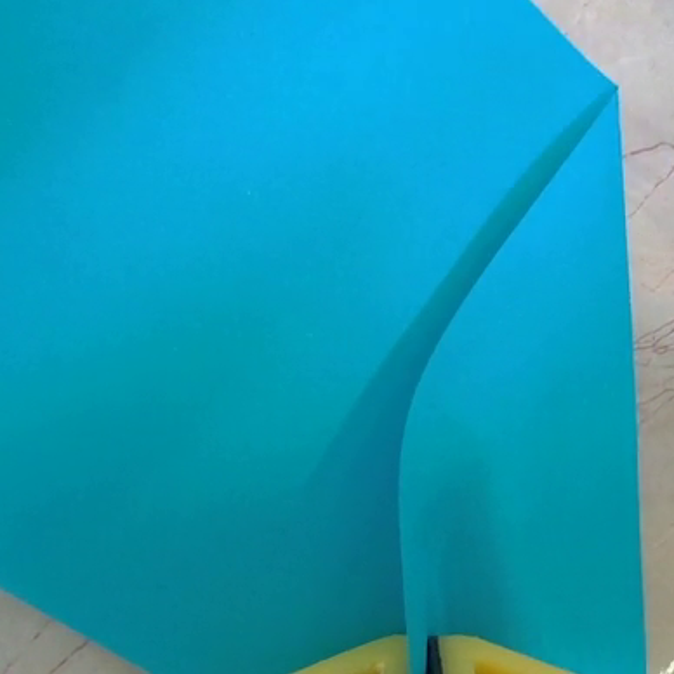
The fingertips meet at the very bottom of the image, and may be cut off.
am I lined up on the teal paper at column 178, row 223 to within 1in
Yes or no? no
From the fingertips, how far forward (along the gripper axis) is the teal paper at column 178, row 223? about 1.2cm
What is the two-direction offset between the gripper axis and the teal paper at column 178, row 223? left by 2.9cm and up by 5.7cm
